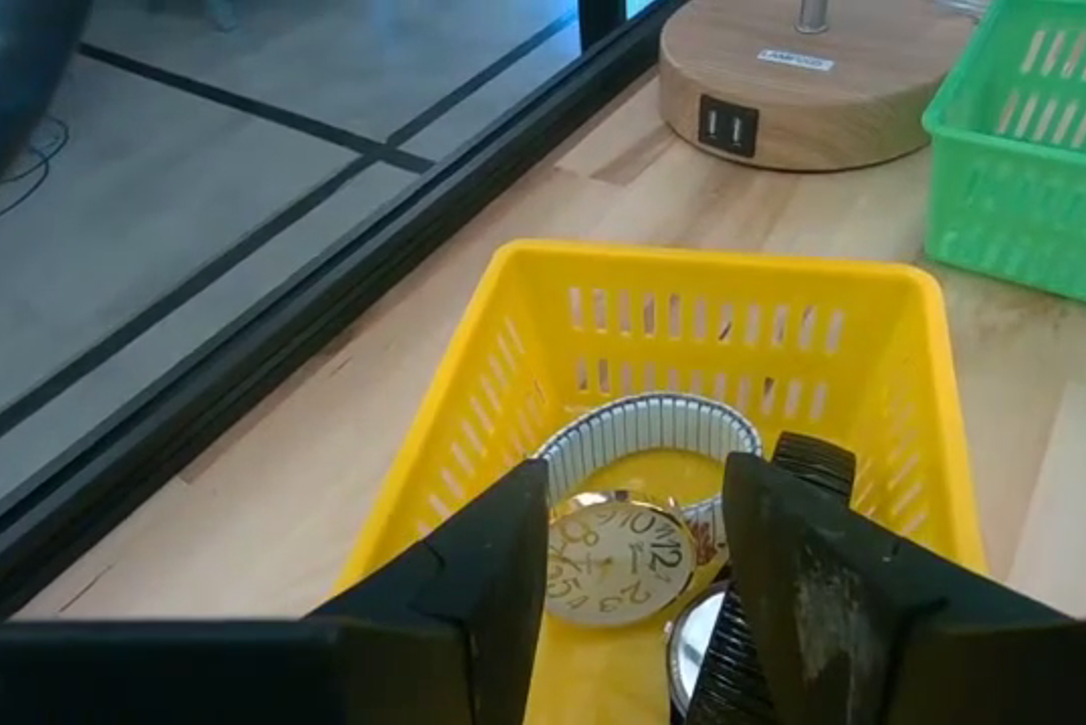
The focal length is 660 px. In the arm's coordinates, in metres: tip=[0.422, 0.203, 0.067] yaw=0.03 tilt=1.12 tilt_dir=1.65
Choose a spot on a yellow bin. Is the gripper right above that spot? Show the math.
Yellow bin: pixel (796, 338)
Where the gripper would land: (658, 644)
Offset right in the image ≈ 0.043 m
Offset up in the image ≈ 0.065 m
Image right, in the arm's axes = (cos(yaw), sin(yaw)) = (cos(0.03), sin(0.03)) = (1.000, 0.030)
Image up, in the arm's axes = (-sin(yaw), cos(yaw)) = (-0.030, 1.000)
Move = offset right × image right + offset up × image up = 0.043 × (1.000, 0.030) + 0.065 × (-0.030, 1.000) = (0.041, 0.066) m
New position = tip + move = (0.422, 0.203) + (0.041, 0.066) = (0.463, 0.269) m
Length of the move = √(0.041² + 0.066²) = 0.078 m
Lined up (within 0.02 m)? 0.078 ≥ 0.02, so no
